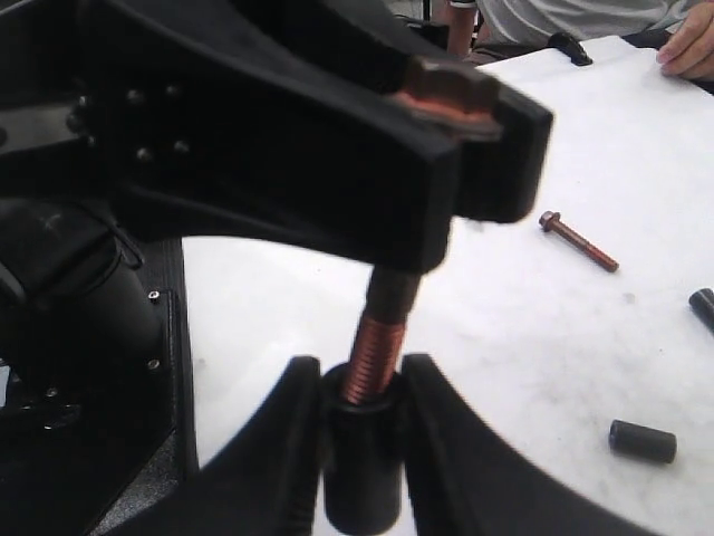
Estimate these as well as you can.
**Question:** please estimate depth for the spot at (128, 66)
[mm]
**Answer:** 108 millimetres

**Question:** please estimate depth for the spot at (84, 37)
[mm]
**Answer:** 110 millimetres

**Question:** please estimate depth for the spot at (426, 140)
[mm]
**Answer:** 84 millimetres

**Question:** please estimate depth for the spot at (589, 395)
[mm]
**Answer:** 366 millimetres

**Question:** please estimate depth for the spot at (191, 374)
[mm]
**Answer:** 410 millimetres

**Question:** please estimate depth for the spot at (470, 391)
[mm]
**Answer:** 377 millimetres

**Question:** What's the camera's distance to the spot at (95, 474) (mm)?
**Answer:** 355 millimetres

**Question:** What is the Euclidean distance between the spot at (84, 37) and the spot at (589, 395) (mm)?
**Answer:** 359 millimetres

